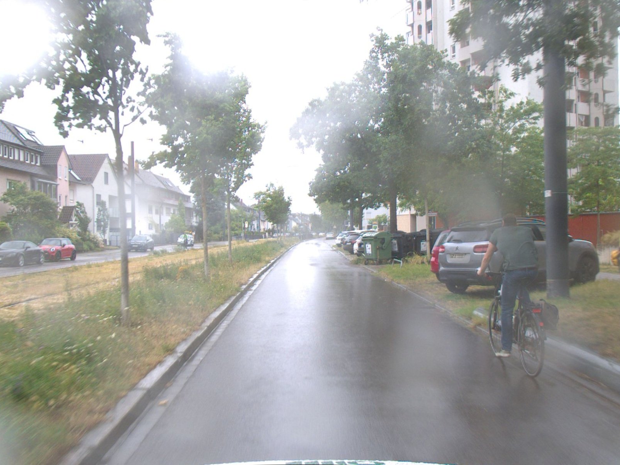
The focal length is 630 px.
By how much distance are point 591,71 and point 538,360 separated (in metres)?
5.27

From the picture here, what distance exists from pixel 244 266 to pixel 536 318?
54.6 feet

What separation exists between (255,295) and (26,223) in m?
38.5

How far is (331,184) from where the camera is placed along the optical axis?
181 feet

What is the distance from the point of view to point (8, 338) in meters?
7.14

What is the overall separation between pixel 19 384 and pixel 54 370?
791mm

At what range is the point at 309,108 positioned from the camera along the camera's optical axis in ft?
105

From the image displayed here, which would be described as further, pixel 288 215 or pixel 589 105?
pixel 288 215

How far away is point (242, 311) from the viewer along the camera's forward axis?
12.0 meters

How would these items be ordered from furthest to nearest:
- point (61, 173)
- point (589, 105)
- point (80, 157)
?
1. point (80, 157)
2. point (61, 173)
3. point (589, 105)

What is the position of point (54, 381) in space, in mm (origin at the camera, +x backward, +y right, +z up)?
(-5025, -2060, -1142)

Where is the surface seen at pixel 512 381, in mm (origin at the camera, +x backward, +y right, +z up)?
(-6499, 2088, -1469)

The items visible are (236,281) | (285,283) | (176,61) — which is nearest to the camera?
(176,61)

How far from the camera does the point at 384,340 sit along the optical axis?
867cm

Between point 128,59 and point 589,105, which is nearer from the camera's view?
point 128,59

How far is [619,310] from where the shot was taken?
853 centimetres

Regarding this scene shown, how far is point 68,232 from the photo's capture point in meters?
53.6

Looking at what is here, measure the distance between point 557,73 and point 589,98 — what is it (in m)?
0.83

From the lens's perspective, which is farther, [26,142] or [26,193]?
[26,142]

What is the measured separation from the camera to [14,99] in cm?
840

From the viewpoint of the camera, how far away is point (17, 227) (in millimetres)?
47692

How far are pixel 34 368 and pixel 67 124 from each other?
4018mm

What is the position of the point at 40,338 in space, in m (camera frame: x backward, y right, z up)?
(-7.20, -3.11, -1.17)
